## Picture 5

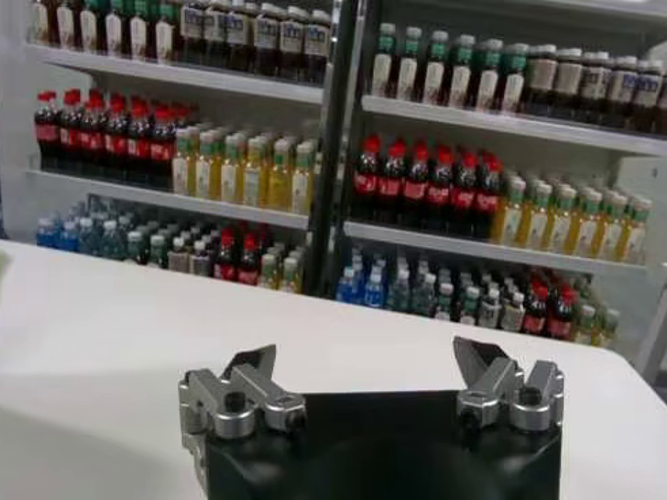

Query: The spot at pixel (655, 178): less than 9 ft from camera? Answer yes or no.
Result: yes
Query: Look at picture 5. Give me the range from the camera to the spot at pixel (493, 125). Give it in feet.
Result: 4.0
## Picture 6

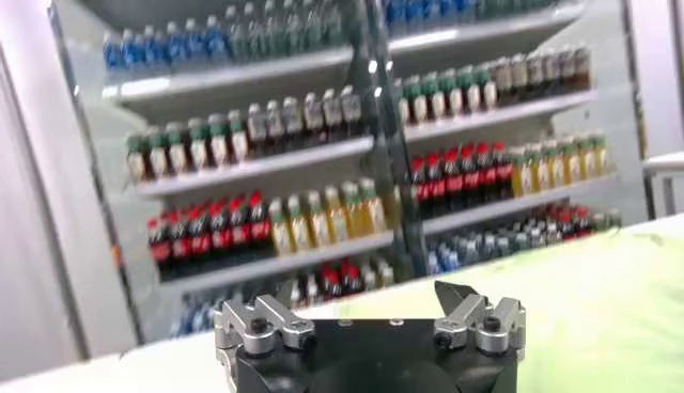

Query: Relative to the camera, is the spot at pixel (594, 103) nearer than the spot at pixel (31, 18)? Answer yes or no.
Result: no
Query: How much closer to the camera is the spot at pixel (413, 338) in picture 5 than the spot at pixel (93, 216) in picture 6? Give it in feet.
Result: 2.4
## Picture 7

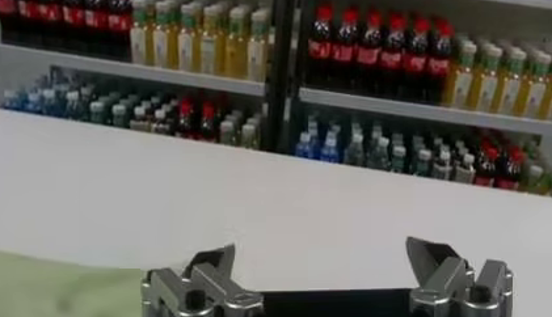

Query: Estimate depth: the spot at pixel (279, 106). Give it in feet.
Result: 4.2
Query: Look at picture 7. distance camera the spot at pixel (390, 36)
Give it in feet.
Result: 4.1
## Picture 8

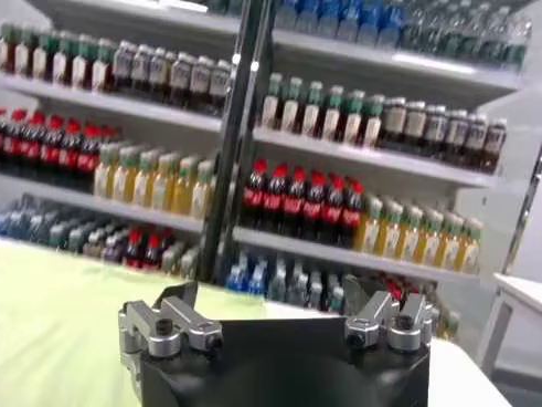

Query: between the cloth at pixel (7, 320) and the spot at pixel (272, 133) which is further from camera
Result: spot at pixel (272, 133)
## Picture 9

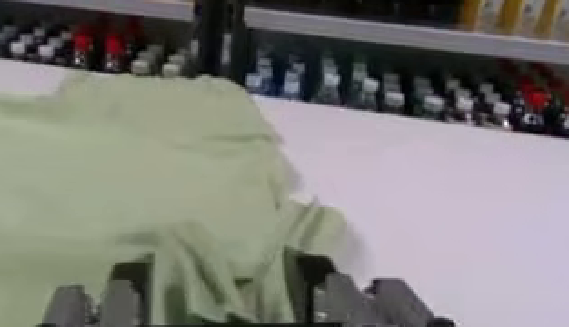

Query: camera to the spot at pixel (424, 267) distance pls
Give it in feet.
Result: 1.2
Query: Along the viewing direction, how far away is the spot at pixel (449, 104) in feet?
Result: 4.5
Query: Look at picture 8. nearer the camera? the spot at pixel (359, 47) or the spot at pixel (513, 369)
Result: spot at pixel (359, 47)
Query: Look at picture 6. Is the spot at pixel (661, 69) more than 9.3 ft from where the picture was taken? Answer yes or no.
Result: no
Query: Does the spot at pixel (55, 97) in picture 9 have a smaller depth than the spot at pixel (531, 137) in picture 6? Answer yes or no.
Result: yes
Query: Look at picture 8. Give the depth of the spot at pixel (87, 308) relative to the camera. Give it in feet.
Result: 1.1
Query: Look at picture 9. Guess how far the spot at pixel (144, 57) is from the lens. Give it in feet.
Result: 4.4
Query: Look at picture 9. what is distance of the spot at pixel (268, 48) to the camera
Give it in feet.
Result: 4.8
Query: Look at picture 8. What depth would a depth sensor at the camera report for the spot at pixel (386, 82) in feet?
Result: 3.6
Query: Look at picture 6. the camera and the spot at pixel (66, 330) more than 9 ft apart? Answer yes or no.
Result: no
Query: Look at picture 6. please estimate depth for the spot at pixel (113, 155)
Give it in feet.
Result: 3.7
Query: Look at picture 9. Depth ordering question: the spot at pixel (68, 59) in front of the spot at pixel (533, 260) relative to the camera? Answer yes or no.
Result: no
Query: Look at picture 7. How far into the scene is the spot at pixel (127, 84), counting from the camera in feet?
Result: 5.4
